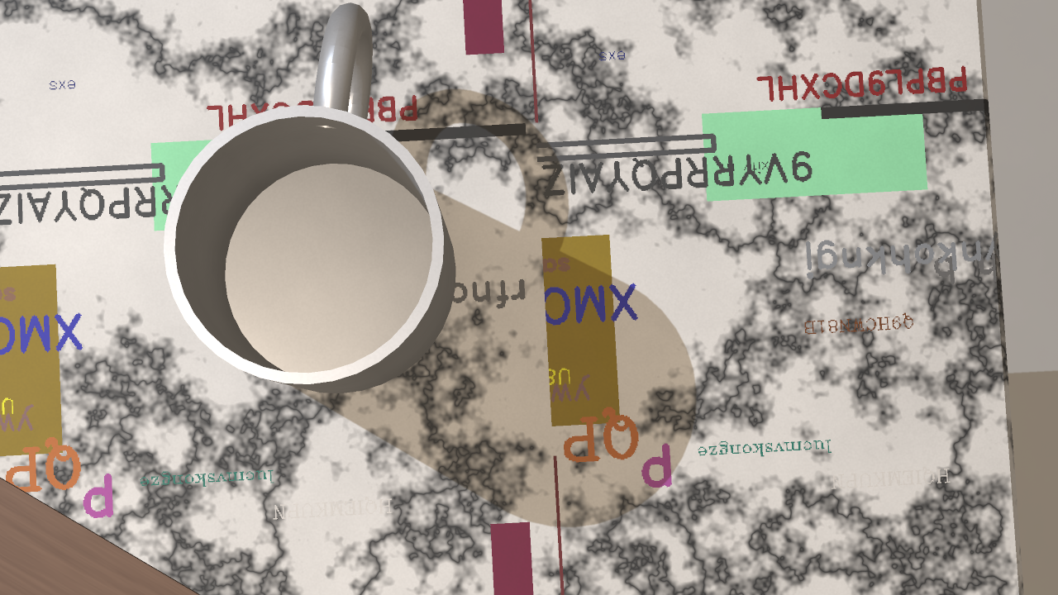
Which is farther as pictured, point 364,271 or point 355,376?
point 364,271

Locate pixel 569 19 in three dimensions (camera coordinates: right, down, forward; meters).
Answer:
(0.013, -0.087, 0.623)

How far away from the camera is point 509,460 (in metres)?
0.613

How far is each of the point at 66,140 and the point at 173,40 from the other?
0.151 feet

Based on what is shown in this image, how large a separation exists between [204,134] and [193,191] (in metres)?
0.090

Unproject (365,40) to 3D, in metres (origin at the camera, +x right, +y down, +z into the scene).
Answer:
(-0.048, -0.075, 0.577)

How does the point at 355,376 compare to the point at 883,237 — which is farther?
the point at 883,237

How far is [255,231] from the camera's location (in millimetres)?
614

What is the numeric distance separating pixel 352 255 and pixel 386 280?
0.013 metres

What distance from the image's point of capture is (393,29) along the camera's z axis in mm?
623

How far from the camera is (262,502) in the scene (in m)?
0.612

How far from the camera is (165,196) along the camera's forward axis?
0.619 meters

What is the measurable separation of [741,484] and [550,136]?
0.123 metres

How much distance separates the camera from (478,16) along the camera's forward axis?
62.3 centimetres

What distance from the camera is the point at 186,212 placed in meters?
0.535

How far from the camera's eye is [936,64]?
622 millimetres

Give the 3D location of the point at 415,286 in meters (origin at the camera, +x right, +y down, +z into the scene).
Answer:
(-0.035, -0.003, 0.613)

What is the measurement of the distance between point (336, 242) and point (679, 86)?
118 millimetres

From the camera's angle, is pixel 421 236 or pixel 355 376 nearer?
pixel 355 376

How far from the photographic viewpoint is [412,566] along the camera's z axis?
2.003 feet
